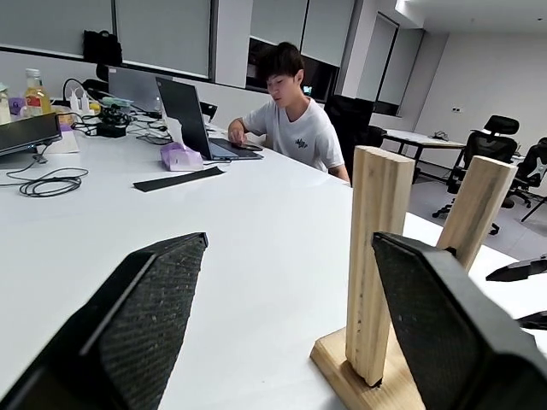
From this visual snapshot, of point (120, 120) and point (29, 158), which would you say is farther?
point (120, 120)

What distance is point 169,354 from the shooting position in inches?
2.86

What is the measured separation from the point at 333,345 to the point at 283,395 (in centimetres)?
7.3

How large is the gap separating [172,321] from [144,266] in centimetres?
2.0

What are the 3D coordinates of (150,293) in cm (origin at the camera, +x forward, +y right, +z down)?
(6.4, -3.2, 1.8)

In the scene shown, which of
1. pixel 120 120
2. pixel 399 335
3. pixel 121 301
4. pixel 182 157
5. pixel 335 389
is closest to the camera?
pixel 121 301

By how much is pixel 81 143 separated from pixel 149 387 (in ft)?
3.457

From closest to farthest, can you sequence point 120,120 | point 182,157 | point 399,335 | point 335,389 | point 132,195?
point 399,335 → point 335,389 → point 132,195 → point 182,157 → point 120,120

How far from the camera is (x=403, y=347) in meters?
0.077

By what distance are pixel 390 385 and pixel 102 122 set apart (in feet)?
4.372

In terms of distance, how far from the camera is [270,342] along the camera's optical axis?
305 mm

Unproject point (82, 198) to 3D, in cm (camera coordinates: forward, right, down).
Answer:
(53.9, -41.4, -4.8)

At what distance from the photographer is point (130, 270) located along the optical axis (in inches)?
2.52

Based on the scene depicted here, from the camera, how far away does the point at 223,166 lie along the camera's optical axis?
2.978 feet

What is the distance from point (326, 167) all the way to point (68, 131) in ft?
3.148

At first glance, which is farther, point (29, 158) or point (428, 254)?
point (29, 158)

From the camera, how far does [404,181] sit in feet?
0.504

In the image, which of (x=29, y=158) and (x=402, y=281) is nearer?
(x=402, y=281)

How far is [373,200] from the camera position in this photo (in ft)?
0.548

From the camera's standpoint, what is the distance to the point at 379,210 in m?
0.166

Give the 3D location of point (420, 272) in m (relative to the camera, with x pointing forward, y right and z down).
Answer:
(0.066, 0.035, 0.013)

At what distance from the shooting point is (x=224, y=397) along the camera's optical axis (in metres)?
0.245

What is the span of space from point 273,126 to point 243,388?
123.4cm
